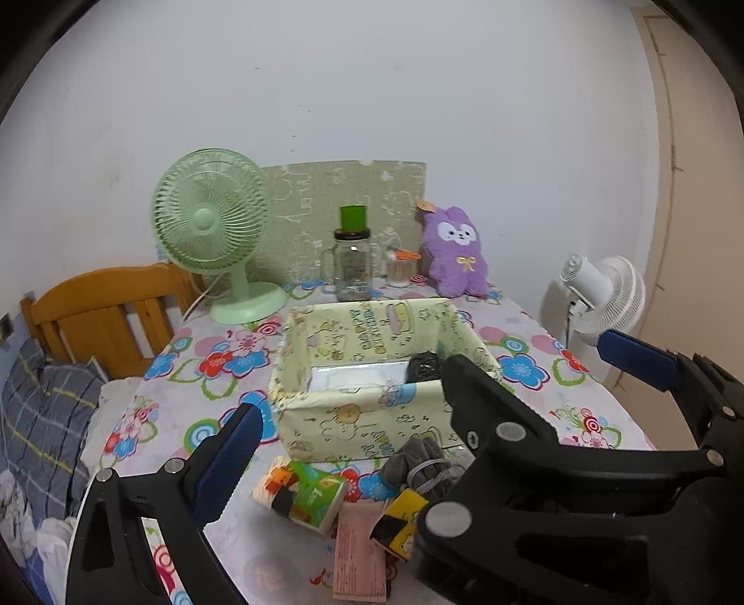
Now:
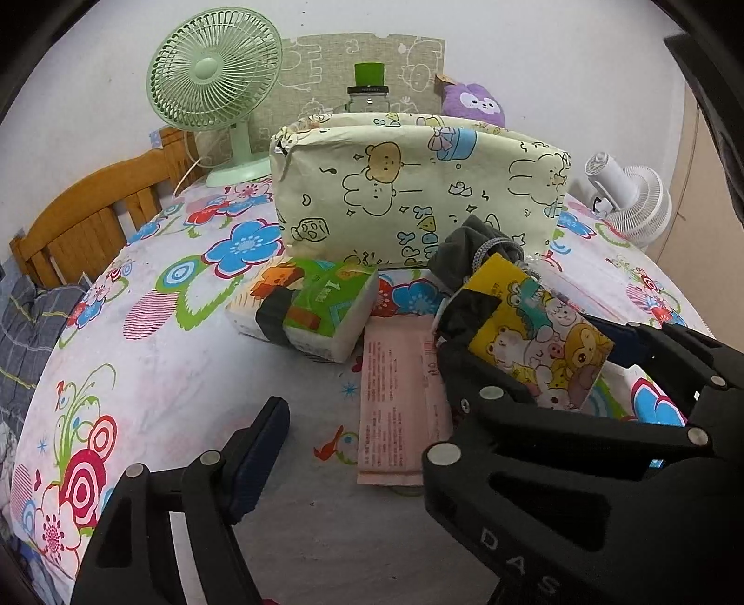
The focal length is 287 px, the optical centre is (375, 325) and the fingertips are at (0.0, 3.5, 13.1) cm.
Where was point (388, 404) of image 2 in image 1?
[349, 561]
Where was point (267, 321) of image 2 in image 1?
[278, 510]
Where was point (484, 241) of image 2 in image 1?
[415, 465]
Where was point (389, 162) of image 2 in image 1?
[351, 412]
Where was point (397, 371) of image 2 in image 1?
[356, 542]
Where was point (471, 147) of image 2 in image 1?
[411, 396]
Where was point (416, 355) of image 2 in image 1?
[368, 533]
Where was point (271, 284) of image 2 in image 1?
[278, 483]
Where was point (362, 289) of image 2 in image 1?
[335, 496]
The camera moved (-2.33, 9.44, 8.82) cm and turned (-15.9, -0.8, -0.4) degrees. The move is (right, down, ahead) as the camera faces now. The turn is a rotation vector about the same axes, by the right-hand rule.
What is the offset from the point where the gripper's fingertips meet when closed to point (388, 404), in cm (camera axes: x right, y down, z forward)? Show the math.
Match in image 1: (349, 561)
Lens distortion: too large to triangulate
Estimated depth: about 11.6 cm
Right of the camera = (x - centre x) * depth / focal length = (388 - 375) * 11.6 / 287 = 0.5 cm
Down from the camera = (y - centre y) * depth / focal length = (404 - 325) * 11.6 / 287 = 3.2 cm
From the fingertips = (right, down, depth) - fingertips = (0.5, 3.2, 11.6) - (0.0, 3.5, 13.1) = (0.5, -0.3, -1.5) cm
Between the fingers? yes
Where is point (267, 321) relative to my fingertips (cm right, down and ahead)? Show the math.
Match in image 1: (278, 510)
Lens distortion: too large to triangulate
Estimated depth: about 13.3 cm
Right of the camera: about -5.3 cm
Down from the camera: about -0.2 cm
From the fingertips = (right, down, depth) - fingertips = (-5.3, -0.2, 13.3) - (0.0, 3.5, 13.1) = (-5.3, -3.7, 0.2) cm
Between the fingers? no
